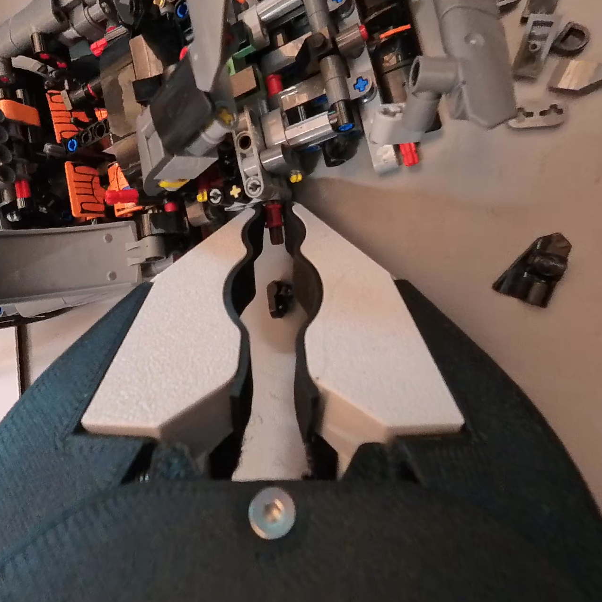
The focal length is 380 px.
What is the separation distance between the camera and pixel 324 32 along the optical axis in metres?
0.112

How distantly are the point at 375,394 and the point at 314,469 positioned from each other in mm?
100

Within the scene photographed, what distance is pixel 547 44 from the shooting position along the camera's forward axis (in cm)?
10.5

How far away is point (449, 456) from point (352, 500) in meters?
0.019

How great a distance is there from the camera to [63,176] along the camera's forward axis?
147 millimetres

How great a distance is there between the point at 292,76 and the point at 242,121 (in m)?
0.029

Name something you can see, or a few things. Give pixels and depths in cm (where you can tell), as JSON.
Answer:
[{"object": "red pin", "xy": [274, 221], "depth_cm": 12.9}, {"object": "model", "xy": [215, 98]}]

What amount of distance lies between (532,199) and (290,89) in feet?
0.280

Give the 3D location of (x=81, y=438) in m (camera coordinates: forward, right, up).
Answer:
(0.063, -0.036, -0.022)

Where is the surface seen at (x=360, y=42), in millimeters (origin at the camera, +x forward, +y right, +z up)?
(113, 19, 83)

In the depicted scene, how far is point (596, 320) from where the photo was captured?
0.389 ft

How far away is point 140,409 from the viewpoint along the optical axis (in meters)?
0.067

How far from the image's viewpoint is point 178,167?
10.6 centimetres

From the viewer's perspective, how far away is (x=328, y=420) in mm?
74

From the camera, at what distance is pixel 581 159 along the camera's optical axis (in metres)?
0.113
